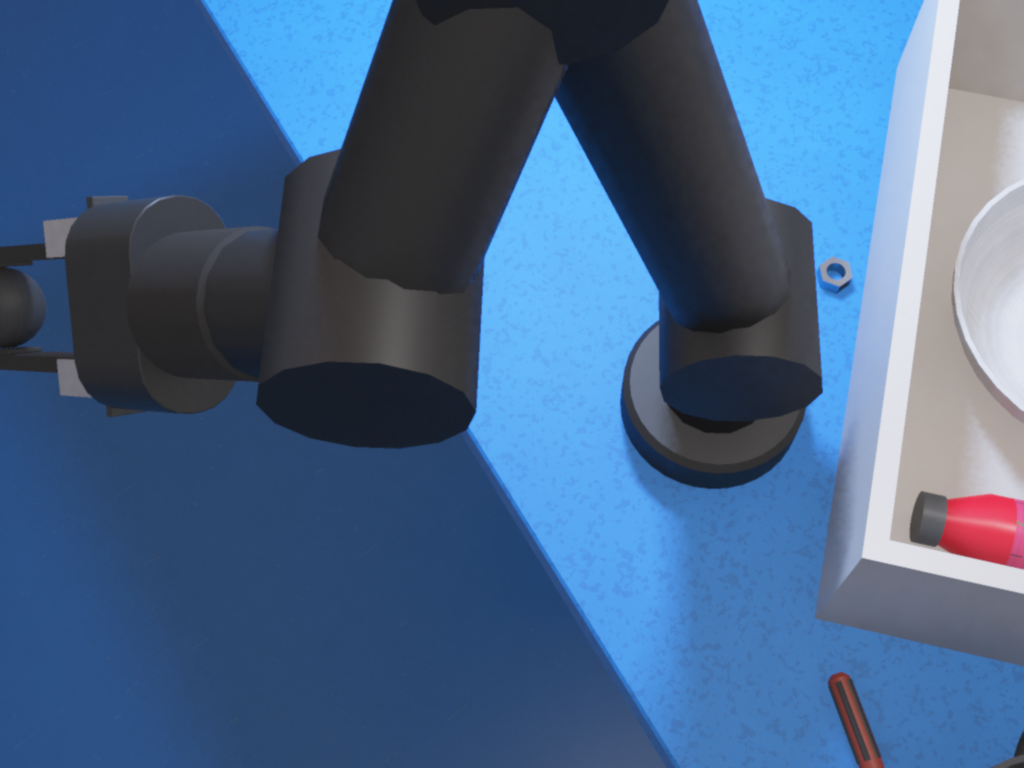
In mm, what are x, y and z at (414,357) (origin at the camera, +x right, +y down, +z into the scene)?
(-35, -9, 471)

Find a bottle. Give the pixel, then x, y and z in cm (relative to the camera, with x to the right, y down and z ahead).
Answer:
(971,526), at (25.7, 8.0, 73.8)

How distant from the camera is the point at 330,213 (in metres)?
0.48

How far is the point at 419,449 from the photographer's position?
1.69 meters

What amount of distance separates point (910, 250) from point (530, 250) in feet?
0.82

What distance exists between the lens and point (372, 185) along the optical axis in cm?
46.3

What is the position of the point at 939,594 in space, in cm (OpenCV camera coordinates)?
(21.8, 10.7, 67.2)

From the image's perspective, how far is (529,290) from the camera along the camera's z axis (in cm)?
85.0

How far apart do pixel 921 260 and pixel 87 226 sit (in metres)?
0.43

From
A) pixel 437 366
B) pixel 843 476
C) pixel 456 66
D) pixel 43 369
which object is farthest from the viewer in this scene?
pixel 843 476

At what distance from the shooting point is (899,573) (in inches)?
25.92

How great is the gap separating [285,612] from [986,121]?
1029 millimetres

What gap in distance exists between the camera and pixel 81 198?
184.8cm

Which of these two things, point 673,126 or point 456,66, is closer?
point 456,66

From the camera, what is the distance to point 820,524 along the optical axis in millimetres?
783

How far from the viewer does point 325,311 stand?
18.66 inches

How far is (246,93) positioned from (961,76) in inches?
49.35

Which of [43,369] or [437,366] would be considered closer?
[437,366]
